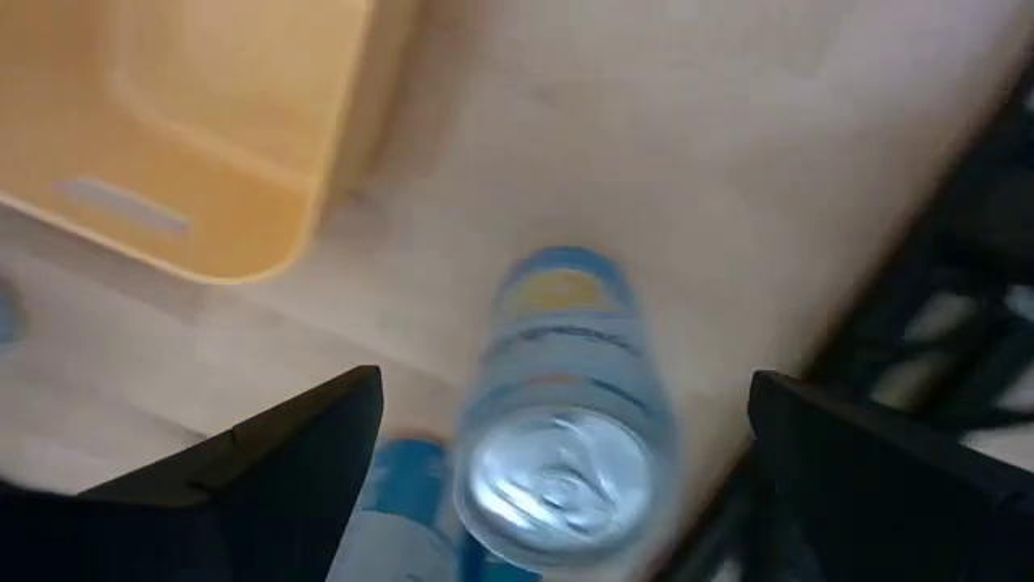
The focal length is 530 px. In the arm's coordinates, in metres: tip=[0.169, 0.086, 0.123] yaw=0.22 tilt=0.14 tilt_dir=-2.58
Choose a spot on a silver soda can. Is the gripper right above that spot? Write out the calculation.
Silver soda can: at (566, 453)
Where the gripper would land: (582, 218)
Offset right in the picture ~ 0.000 m
Offset up in the picture ~ -0.025 m
Picture right, in the arm's axes = (cos(yaw), sin(yaw)) = (cos(0.22), sin(0.22)) = (0.976, 0.218)
Picture up, in the arm's axes = (-sin(yaw), cos(yaw)) = (-0.218, 0.976)
Move = offset right * picture right + offset up * picture up = 0.000 * (0.976, 0.218) + (-0.025) * (-0.218, 0.976) = (0.005, -0.024) m
New position = tip + move = (0.169, 0.086) + (0.005, -0.024) = (0.174, 0.062) m
Distance to move = sqrt(0.005**2 + (-0.024)**2) = 0.025 m
Lined up (within 0.02 m)? 0.025 >= 0.02, so no
